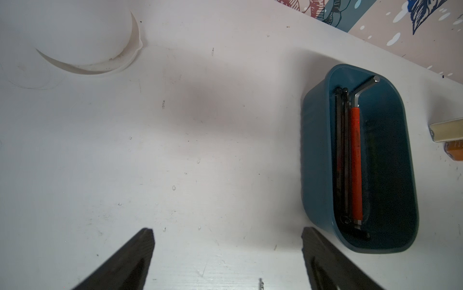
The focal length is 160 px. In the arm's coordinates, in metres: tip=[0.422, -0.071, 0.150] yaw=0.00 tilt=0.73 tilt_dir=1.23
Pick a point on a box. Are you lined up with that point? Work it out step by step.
Box: pixel (316, 150)
Spot straight below the gripper: (200, 202)
Gap right in the picture: about 0.159 m
Gap up in the picture: about 0.067 m
Picture right, in the arm's axes = (cos(yaw), sin(yaw)) = (cos(0.00), sin(0.00)) = (1.000, 0.000)
Picture up, in the arm's axes = (-sin(yaw), cos(yaw)) = (0.000, 1.000)
Move = gap right * picture right + gap up * picture up = 0.159 * (1.000, 0.000) + 0.067 * (0.000, 1.000) = (0.159, 0.067) m
Target = tip + move = (0.422, -0.071) + (0.159, 0.067) = (0.581, -0.004) m
Length of the move = sqrt(0.159^2 + 0.067^2) = 0.173 m
Lined up (within 0.02 m)? 0.173 >= 0.02, so no
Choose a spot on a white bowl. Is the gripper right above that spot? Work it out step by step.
White bowl: pixel (88, 38)
Spot straight below the gripper: (200, 202)
Gap right in the picture: about -0.123 m
Gap up in the picture: about 0.156 m
Picture right, in the arm's axes = (cos(yaw), sin(yaw)) = (cos(0.00), sin(0.00)) = (1.000, 0.000)
Picture up, in the arm's axes = (-sin(yaw), cos(yaw)) = (0.000, 1.000)
Move = gap right * picture right + gap up * picture up = -0.123 * (1.000, 0.000) + 0.156 * (0.000, 1.000) = (-0.123, 0.156) m
Target = tip + move = (0.422, -0.071) + (-0.123, 0.156) = (0.299, 0.085) m
Length of the move = sqrt((-0.123)^2 + 0.156^2) = 0.199 m
Lined up (within 0.02 m)? 0.199 >= 0.02, so no
